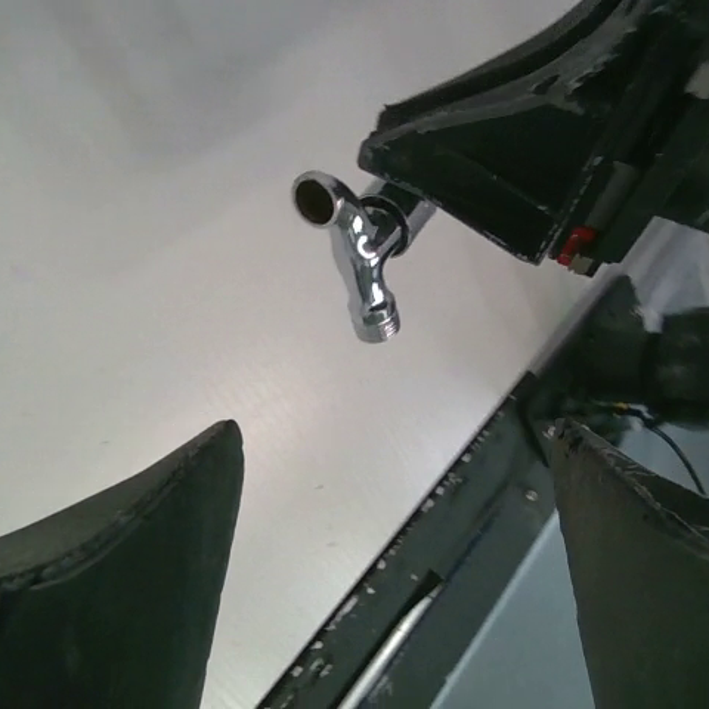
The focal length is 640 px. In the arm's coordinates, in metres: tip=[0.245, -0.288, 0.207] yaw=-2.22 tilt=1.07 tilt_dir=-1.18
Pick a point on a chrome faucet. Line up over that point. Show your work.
Chrome faucet: pixel (375, 220)
Where the gripper would land: (112, 388)
Error right in the picture ≈ 0.053 m
Error up in the picture ≈ 0.066 m
Picture right, in the arm's axes = (cos(yaw), sin(yaw)) = (cos(-2.22), sin(-2.22)) = (-0.605, -0.797)
Picture up, in the arm's axes = (-sin(yaw), cos(yaw)) = (0.797, -0.605)
Move = error right × picture right + error up × picture up = 0.053 × (-0.605, -0.797) + 0.066 × (0.797, -0.605) = (0.021, -0.082) m
New position = tip + move = (0.245, -0.288) + (0.021, -0.082) = (0.266, -0.370) m
Length of the move = √(0.021² + (-0.082)²) = 0.085 m
Lined up already (within 0.02 m)? 0.085 ≥ 0.02, so no
